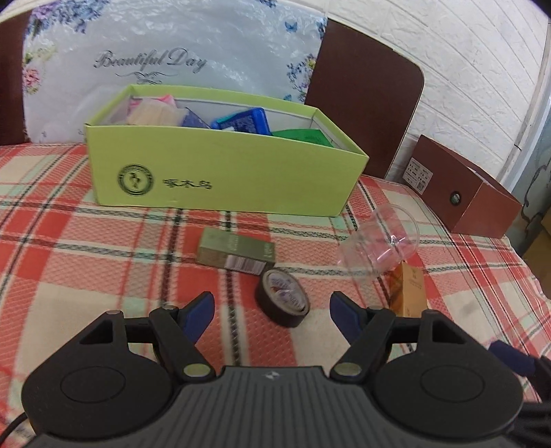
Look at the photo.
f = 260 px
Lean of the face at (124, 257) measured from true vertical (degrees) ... 90
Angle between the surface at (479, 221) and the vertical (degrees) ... 0
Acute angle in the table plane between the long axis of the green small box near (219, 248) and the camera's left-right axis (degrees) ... 1
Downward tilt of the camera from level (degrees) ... 38
